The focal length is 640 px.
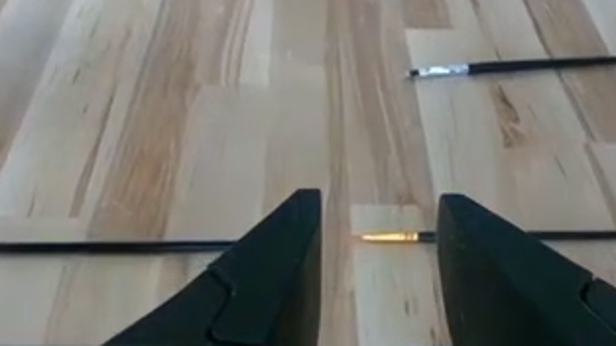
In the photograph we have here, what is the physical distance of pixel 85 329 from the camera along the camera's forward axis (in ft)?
0.911

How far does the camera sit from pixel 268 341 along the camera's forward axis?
62 millimetres

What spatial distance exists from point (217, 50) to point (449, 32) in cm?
15.3

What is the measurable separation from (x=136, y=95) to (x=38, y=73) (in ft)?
0.209

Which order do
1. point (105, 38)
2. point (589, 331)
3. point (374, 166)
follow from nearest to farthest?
1. point (589, 331)
2. point (374, 166)
3. point (105, 38)

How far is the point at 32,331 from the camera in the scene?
277 millimetres

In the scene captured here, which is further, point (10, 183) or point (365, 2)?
point (365, 2)

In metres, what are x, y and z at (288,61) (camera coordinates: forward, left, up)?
(0.392, 0.012, 0.069)

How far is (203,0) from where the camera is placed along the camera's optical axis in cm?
43.2

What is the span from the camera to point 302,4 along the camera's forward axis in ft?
1.414

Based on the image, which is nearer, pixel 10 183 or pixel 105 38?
pixel 10 183

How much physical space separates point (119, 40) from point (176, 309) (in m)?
0.364

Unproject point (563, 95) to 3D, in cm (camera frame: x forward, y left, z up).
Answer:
(37.8, -15.5, 4.7)

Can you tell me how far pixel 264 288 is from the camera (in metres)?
0.072

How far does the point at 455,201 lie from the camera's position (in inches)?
3.91

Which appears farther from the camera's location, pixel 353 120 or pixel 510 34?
pixel 510 34

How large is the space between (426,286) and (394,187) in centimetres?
5.8

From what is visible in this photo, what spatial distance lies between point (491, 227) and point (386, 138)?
26.5 cm

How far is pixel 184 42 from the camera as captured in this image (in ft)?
1.321

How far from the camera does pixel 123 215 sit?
31.6 cm

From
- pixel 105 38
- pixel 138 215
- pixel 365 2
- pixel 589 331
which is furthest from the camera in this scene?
pixel 365 2

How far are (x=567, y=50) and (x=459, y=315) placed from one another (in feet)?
1.180

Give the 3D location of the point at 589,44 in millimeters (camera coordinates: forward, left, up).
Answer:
(411, -187, 85)
